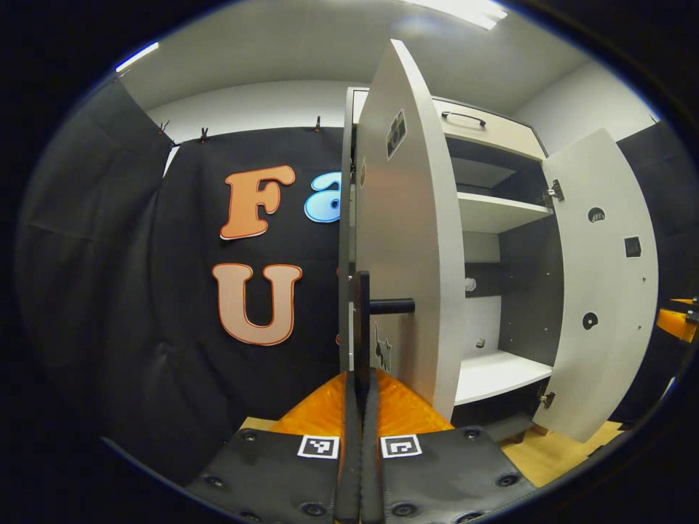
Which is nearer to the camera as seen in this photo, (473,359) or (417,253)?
(417,253)

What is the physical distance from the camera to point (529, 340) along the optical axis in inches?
19.47

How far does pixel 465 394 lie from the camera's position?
35.9 cm

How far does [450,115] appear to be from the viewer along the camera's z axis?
42.3cm

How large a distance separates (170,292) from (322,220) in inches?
26.34

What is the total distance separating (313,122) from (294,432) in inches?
51.89

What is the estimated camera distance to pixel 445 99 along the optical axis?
1.441 ft

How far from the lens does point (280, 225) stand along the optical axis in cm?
79.6

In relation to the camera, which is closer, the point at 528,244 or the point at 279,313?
the point at 528,244

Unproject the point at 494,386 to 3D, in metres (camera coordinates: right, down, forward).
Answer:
(0.315, 0.309, 0.369)

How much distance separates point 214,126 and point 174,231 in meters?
0.791

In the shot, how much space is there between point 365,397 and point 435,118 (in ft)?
0.661

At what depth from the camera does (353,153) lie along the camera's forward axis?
1.296ft

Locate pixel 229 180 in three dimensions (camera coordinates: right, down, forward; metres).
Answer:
(-0.481, -0.372, 0.792)

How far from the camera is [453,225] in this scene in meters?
0.113

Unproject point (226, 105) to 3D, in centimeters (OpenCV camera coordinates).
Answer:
(-86.4, -122.3, 108.6)

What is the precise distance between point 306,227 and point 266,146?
1.543 feet

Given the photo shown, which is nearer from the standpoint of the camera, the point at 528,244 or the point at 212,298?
the point at 528,244

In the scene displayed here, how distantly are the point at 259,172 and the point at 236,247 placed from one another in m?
0.353

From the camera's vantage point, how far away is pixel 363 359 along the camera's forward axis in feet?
0.424

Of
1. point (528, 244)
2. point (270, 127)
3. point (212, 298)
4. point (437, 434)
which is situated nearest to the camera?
point (437, 434)

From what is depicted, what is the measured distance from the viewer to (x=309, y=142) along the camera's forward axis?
86.8 centimetres

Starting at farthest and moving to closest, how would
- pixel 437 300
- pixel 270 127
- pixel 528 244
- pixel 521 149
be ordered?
pixel 270 127, pixel 528 244, pixel 521 149, pixel 437 300
